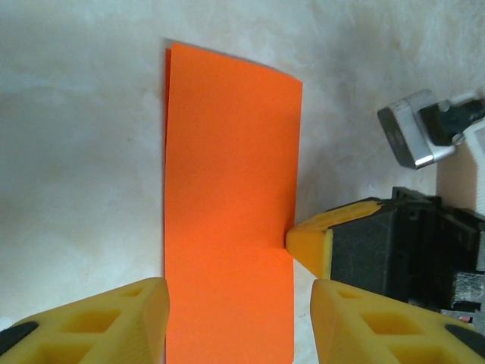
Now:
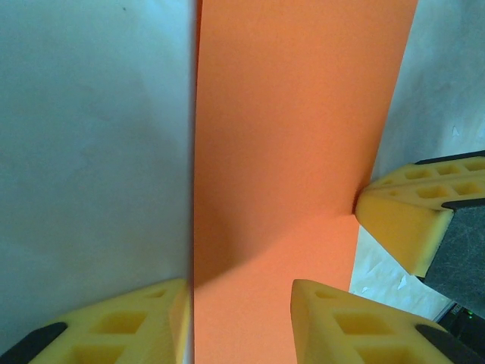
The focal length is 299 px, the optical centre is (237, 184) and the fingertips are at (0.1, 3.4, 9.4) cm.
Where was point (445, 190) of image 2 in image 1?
[333, 221]
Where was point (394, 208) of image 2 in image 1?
[304, 236]
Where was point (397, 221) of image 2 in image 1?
[307, 245]
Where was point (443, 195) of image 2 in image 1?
[331, 223]
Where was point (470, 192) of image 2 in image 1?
[345, 219]
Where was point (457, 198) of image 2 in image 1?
[337, 223]
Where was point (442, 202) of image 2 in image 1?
[328, 226]
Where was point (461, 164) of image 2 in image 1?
[349, 207]
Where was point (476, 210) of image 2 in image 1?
[344, 226]
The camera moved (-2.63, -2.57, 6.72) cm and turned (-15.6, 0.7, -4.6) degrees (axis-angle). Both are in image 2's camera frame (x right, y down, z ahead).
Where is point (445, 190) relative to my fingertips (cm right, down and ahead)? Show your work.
Match in image 1: (333, 221)
Lens distortion: small
With the camera's turn undone = (333, 221) rotated by (15.6, -0.7, 4.6) degrees = (329, 147)
Shift in x = 329 − 445 = -116 px
Pixels from centre = 329 − 237 = 92 px
Depth = (focal length × move right − pixels from centre × move ahead) / shift = (299 × (-2.63) − 92 × 6.72) / (-116) = (-786.37 − 618.24) / (-116) = -1404.61 / (-116) = 12.1 cm
Right of the camera = (x − centre x) × depth / focal length = (445 − 237) × 12.1 / 299 = 8.4 cm
Down from the camera = (y − centre y) × depth / focal length = (190 − 184) × 12.1 / 299 = 0.2 cm
From the fingertips = (right, down, depth) − fingertips = (8.4, 0.2, 12.1) − (0.1, 3.4, 9.4) = (8.3, -3.2, 2.7) cm
If I closed now, would that point be between the fingertips? no
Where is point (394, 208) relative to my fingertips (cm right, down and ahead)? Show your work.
Match in image 1: (304, 236)
Lens distortion: small
With the camera's turn undone = (304, 236) rotated by (15.6, -0.7, 4.6) degrees = (298, 159)
Shift in x = 298 − 394 = -96 px
Pixels from centre = 298 − 237 = 61 px
Depth = (focal length × move right − pixels from centre × move ahead) / shift = (299 × (-2.63) − 61 × 6.72) / (-96) = (-786.37 − 409.92) / (-96) = -1196.29 / (-96) = 12.5 cm
Right of the camera = (x − centre x) × depth / focal length = (394 − 237) × 12.5 / 299 = 6.6 cm
Down from the camera = (y − centre y) × depth / focal length = (208 − 184) × 12.5 / 299 = 1.0 cm
From the fingertips = (right, down, depth) − fingertips = (6.6, 1.0, 12.5) − (0.1, 3.4, 9.4) = (6.5, -2.4, 3.1) cm
If I closed now, would that point be between the fingertips? no
